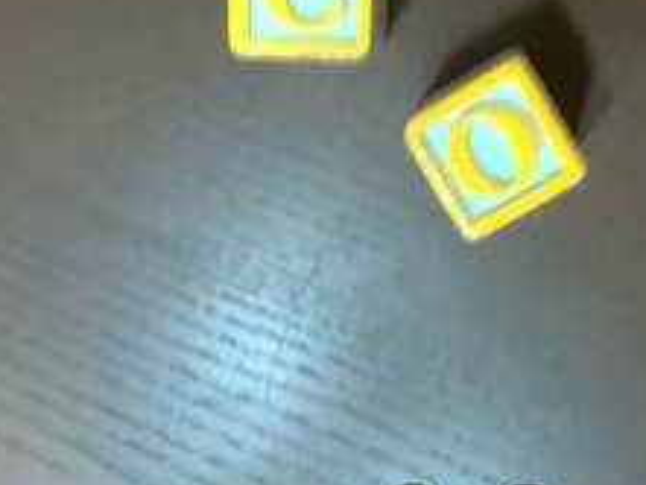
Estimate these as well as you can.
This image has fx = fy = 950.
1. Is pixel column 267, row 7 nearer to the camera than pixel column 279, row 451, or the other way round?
pixel column 267, row 7
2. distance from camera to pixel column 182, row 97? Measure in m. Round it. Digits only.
0.24
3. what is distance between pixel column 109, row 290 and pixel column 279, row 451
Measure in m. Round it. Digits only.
0.06
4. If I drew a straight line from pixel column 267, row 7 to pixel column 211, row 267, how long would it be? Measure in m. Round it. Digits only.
0.08
